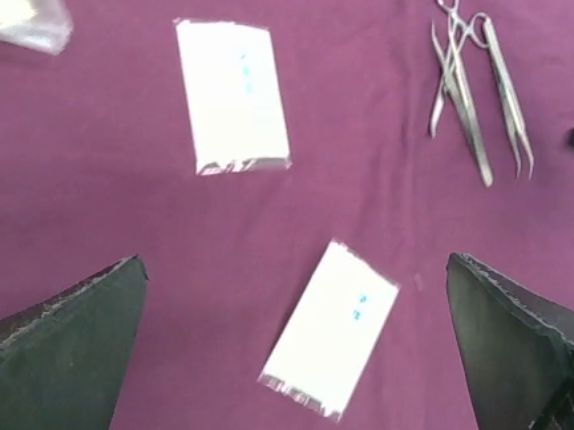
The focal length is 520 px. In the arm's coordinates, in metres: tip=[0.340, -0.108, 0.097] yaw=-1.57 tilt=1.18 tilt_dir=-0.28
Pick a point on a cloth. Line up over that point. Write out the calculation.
Cloth: at (33, 159)
Going straight down, the gripper lands at: (187, 277)
Gap right in the image ≈ -0.063 m
Gap up in the image ≈ 0.040 m
Image right, in the arm's axes = (cos(yaw), sin(yaw)) = (cos(-1.57), sin(-1.57)) = (0.001, -1.000)
Image up, in the arm's axes = (-sin(yaw), cos(yaw)) = (1.000, 0.001)
Move = gap right * image right + gap up * image up = -0.063 * (0.001, -1.000) + 0.040 * (1.000, 0.001) = (0.040, 0.063) m
Target = tip + move = (0.340, -0.108) + (0.040, 0.063) = (0.380, -0.045) m
Distance to move = sqrt(0.040^2 + 0.063^2) = 0.075 m
Lined up to begin with (within 0.02 m)? 0.075 >= 0.02, so no
